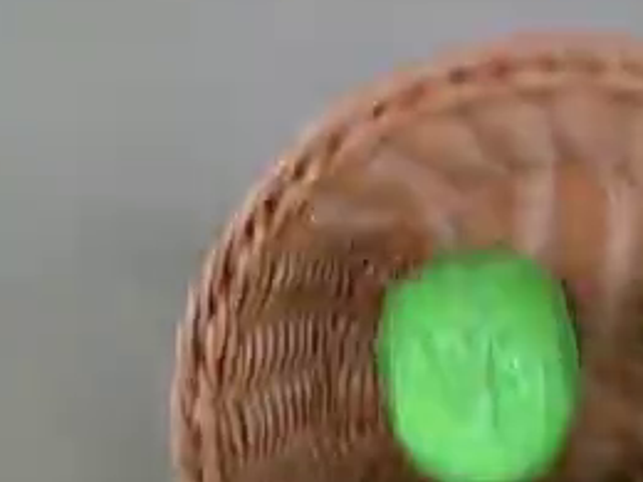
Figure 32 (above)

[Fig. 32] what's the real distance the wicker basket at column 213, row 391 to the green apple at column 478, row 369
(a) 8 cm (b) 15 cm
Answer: a
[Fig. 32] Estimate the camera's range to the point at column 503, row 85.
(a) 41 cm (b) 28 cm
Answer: b
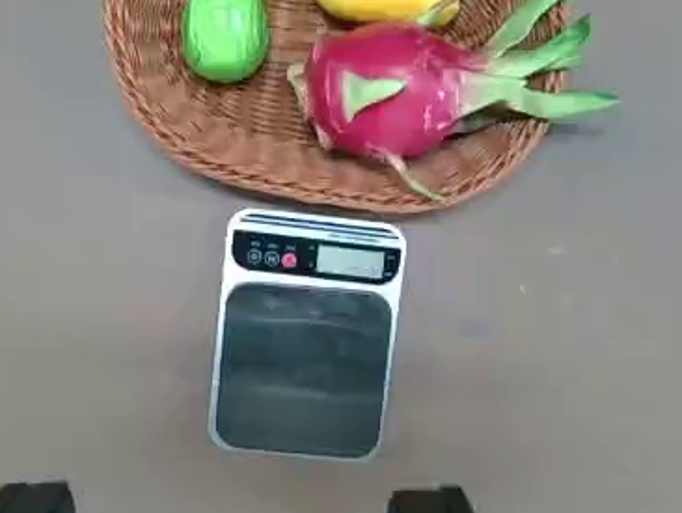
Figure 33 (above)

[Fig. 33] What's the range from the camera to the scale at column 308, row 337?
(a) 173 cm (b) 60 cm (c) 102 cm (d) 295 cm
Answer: b
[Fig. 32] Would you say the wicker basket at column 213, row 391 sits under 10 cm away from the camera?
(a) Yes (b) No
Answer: b
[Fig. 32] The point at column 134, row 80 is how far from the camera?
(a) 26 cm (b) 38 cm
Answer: b
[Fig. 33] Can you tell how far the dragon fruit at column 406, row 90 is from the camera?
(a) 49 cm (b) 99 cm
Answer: a
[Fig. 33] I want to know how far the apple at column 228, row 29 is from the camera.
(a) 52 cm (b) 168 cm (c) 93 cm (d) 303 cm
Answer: a
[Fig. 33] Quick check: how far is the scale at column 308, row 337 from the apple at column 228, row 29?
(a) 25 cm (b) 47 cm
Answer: a
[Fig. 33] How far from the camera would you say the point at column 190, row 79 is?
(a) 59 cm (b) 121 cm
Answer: a
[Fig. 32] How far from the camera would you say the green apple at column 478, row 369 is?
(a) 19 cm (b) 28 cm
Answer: b
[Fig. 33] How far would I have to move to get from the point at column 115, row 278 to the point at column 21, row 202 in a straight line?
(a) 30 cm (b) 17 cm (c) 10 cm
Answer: c
